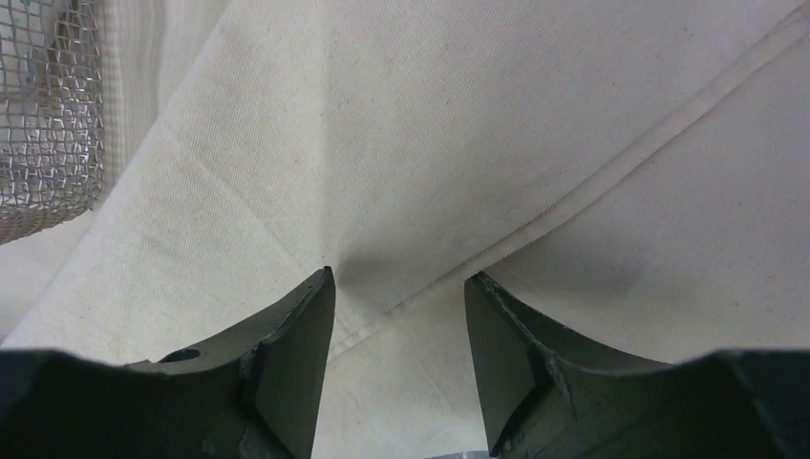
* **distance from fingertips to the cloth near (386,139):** 4.9 cm
